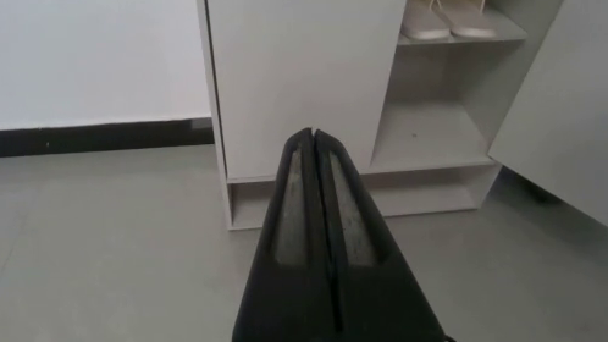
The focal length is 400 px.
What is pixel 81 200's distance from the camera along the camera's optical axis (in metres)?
0.859

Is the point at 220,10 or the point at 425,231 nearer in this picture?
the point at 220,10

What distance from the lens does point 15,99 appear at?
84.5cm

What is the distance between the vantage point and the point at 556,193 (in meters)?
0.738

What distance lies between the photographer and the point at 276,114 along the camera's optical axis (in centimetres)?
62.0

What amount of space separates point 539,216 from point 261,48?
74.5cm

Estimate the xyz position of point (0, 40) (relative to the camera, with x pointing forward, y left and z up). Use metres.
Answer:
(0.756, 0.608, 0.261)

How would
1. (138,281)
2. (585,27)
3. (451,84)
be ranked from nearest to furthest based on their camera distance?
(585,27)
(138,281)
(451,84)

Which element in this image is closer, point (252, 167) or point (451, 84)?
point (252, 167)

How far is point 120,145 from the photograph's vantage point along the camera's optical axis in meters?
0.963

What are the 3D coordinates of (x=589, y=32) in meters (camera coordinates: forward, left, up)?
(0.600, -0.414, 0.202)

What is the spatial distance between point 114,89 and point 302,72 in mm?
516

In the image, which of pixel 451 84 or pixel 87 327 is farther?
pixel 451 84

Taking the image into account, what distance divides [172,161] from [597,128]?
2.721ft

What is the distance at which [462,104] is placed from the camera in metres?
0.925

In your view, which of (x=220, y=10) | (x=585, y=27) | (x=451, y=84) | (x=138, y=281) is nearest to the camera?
(x=220, y=10)

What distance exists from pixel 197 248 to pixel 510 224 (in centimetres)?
67.6

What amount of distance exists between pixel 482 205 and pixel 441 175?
0.112m

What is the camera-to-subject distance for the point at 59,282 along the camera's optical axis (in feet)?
2.410

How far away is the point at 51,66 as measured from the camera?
0.810 m

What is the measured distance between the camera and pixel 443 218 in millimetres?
899

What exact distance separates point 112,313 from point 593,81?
34.47 inches

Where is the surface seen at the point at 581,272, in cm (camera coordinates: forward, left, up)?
(83.5, -55.3, -20.3)
